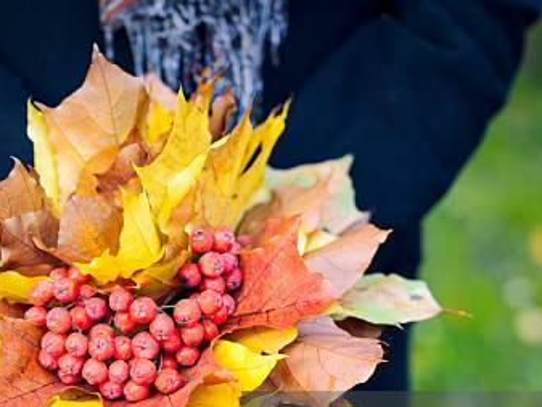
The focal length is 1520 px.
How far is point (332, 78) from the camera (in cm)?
131.3
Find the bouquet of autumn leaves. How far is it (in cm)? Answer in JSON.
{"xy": [147, 311], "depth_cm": 103.0}
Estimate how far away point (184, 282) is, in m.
1.06
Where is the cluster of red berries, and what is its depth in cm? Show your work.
Pixel: (135, 322)
Endpoints: (39, 357), (240, 285)
Size in the image = √((240 - 39)² + (357 - 285)²) = 214 px
True size ≈ 14.5 cm
Distance = focal length × true size / size in the image = 1520 × 14.5 / 214 = 103.0 cm
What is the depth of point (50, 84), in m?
1.30
